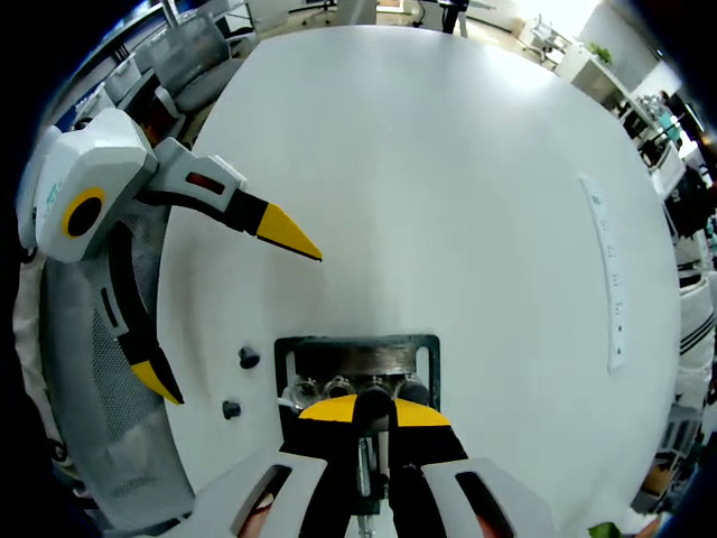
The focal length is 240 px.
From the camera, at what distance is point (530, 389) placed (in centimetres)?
19.0

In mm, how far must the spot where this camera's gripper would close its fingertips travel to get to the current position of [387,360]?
28

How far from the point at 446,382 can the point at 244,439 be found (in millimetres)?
201

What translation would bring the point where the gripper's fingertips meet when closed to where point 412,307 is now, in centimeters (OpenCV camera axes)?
(3.2, -4.3, 7.3)

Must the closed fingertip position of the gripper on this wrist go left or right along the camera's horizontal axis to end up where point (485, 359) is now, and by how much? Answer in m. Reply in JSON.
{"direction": "right", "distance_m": 0.102}

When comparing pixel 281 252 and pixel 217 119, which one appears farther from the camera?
pixel 217 119

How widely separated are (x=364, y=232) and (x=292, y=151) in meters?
0.126

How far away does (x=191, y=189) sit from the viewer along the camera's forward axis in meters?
0.100

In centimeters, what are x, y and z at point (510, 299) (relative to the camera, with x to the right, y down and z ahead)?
(13.6, 1.4, 20.3)

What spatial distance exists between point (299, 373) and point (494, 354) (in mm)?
170

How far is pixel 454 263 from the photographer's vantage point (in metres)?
0.206

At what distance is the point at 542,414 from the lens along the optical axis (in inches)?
7.31

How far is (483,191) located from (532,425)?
0.264 meters

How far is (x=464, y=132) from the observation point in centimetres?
23.3

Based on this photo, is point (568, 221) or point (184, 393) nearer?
point (184, 393)

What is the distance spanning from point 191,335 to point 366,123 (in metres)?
0.297

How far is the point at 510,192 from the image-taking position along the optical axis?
22.2 centimetres

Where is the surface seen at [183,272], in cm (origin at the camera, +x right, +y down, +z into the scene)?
(-19.8, -1.3, 19.6)

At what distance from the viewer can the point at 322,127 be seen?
0.226 m

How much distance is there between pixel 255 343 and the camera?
0.189 meters

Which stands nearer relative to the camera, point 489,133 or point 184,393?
point 184,393

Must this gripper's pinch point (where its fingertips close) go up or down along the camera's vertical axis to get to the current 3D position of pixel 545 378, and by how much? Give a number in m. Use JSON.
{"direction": "down", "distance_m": 0.038}

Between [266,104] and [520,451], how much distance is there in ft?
1.751

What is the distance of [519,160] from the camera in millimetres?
231

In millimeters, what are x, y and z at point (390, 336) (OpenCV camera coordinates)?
(16, 41, 185)
